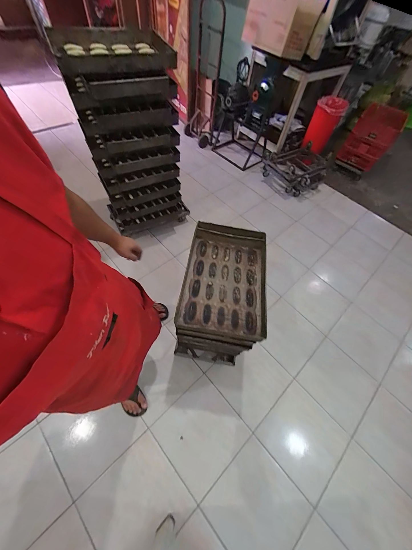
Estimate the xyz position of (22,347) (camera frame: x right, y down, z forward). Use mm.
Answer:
(-189, 74, 215)

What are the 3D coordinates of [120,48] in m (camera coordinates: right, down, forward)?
(-0.414, -1.090, 1.009)

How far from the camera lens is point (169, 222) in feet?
5.79

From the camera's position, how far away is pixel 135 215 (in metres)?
1.52

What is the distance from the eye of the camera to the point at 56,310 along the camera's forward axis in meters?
0.25

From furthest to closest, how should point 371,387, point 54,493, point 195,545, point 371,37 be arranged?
point 371,37 > point 371,387 > point 54,493 > point 195,545

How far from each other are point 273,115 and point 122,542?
327.7cm

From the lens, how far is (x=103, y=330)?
0.38m

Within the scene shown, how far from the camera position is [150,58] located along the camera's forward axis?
1046 millimetres

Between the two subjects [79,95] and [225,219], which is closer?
[79,95]

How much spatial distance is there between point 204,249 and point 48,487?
132.0 centimetres

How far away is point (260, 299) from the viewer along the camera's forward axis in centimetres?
93.8

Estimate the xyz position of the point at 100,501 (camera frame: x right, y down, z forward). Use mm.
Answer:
(-474, 1019, 943)

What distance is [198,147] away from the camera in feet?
8.31

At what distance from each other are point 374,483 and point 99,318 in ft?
5.06

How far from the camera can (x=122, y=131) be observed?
1.08 metres

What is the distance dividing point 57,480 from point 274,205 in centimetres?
231.7

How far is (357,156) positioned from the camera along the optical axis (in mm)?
2040

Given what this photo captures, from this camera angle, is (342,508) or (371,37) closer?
(342,508)

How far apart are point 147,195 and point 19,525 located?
1730 millimetres

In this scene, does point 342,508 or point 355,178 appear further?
point 355,178

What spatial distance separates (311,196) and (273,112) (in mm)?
1079

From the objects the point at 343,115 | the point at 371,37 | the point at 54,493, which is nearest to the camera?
the point at 54,493
